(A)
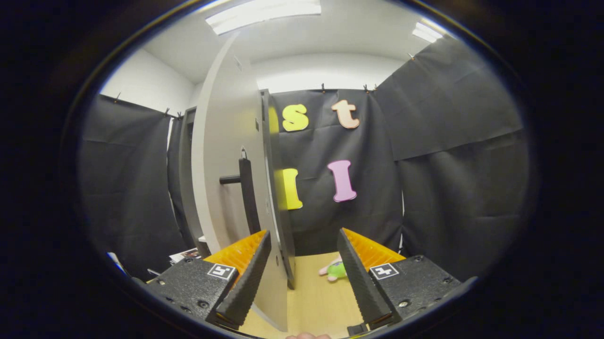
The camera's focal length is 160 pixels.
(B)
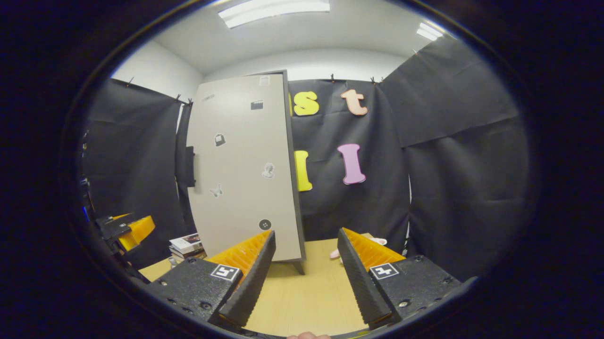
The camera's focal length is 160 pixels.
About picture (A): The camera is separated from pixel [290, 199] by 65.5 centimetres.
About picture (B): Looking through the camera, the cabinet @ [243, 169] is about 26.4 centimetres away.
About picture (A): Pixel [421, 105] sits 39.1 centimetres from the camera.
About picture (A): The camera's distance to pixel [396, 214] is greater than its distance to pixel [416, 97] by 21.3 centimetres.
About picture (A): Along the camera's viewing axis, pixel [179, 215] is 65.1 centimetres out.
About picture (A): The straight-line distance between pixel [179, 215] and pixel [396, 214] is 121.3 centimetres.
